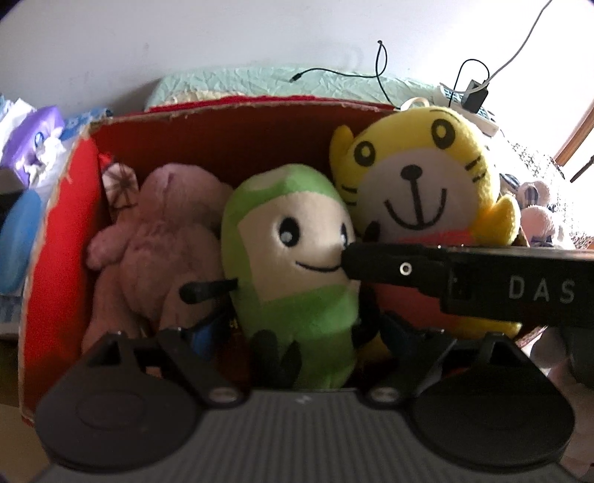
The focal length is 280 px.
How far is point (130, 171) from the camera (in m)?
0.18
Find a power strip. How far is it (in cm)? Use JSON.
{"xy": [483, 119], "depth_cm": 46.8}
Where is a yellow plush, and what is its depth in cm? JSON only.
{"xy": [417, 178], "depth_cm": 14.6}
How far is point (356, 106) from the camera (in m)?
0.18
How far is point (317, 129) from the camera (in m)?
0.19
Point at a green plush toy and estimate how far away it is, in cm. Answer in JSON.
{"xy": [287, 229], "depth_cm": 12.8}
